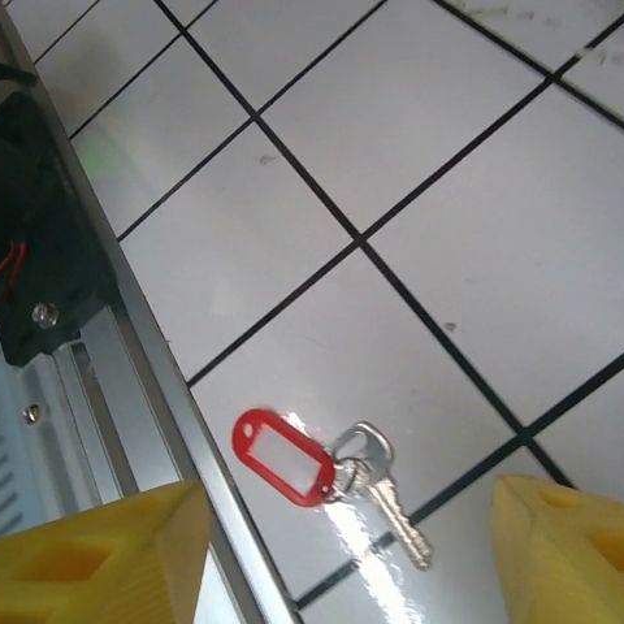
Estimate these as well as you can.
If this image were spun half a turn, would the gripper appear left of the grey rail near x=129, y=403?
=> Yes.
With pixel rows counted downward from the top edge, which has the larger row number, the silver key near x=391, y=511 or the grey rail near x=129, y=403?
=> The silver key.
If this photo were turned upside down, would the silver key near x=391, y=511 show up to the right or left of the red tag near x=284, y=456?
=> Left.
If the silver key near x=391, y=511 were turned to face away from the red tag near x=284, y=456, which way would it face in the image, left or right?
=> Right.
Trimming the image from the bottom edge upward, which of the silver key near x=391, y=511 or the grey rail near x=129, y=403 stays visible longer?
=> The grey rail.
Which edge of the image, right or left, is the grey rail near x=129, y=403 closer to than the gripper is?
=> Left.
